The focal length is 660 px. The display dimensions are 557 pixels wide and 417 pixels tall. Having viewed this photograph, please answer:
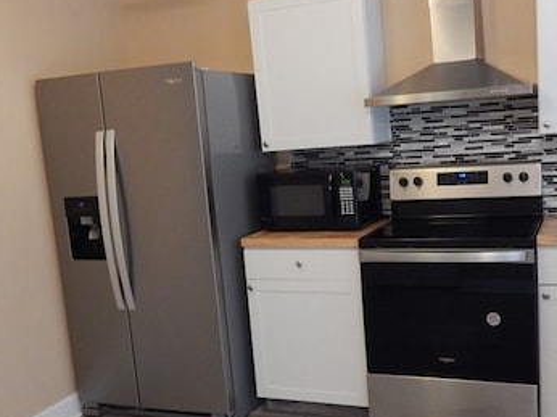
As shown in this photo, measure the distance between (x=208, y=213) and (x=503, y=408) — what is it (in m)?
1.49

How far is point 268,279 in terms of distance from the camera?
3055 millimetres

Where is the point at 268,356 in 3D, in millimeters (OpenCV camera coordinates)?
(-48, 707, 3122)

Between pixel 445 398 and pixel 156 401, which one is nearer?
pixel 445 398

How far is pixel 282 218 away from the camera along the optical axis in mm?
3162

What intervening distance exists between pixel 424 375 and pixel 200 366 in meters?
1.03

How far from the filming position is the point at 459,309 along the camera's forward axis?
8.47 feet

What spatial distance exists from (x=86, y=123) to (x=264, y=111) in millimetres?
819

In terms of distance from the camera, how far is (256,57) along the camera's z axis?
314 centimetres

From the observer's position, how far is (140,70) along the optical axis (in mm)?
2940

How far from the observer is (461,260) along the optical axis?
2544 mm

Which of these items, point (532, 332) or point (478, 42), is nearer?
point (532, 332)

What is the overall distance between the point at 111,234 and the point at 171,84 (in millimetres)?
741

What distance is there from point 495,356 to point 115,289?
173 centimetres

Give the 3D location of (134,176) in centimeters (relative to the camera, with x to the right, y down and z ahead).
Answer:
(-65, -14, 303)

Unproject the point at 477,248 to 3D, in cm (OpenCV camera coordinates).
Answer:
(77, 16, 251)

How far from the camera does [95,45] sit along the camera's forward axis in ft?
12.0

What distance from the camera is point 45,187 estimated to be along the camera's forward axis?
3255 mm

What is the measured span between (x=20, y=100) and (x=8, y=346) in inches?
44.4

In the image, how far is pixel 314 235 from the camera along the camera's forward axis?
9.79 feet

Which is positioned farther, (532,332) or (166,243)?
(166,243)
